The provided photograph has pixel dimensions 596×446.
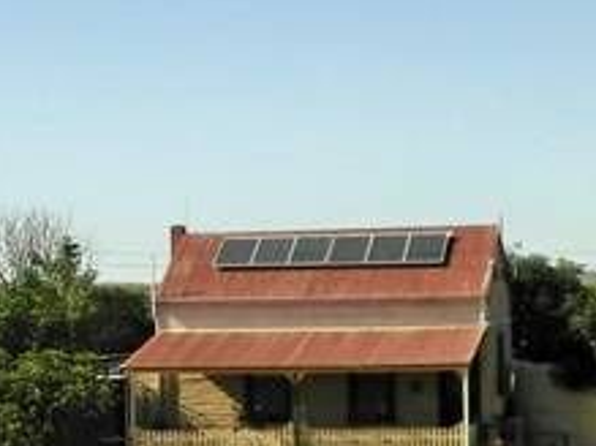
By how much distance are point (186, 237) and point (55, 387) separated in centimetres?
1718

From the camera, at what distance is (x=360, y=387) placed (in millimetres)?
39082

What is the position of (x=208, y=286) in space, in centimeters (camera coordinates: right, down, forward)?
(-240, 171, 4111)

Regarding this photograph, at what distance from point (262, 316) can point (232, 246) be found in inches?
123

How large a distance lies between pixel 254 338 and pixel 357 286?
2.99 m

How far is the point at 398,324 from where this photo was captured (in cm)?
3915

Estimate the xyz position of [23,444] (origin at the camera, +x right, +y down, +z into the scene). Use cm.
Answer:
(-468, 378, 2594)

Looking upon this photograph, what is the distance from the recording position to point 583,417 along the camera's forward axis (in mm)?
42721

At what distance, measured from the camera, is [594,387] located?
42.9 meters

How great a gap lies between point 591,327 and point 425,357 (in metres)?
9.16

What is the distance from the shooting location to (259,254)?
41983 millimetres

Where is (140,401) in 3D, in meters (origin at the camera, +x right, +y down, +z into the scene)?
(-4.10, 4.63, 39.72)

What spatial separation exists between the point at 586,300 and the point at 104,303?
61.7 ft

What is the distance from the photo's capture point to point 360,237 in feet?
137

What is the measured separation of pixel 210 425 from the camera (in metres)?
39.3

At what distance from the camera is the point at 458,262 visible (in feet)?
131

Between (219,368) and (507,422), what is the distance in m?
7.93

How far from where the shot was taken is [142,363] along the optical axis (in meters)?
38.3
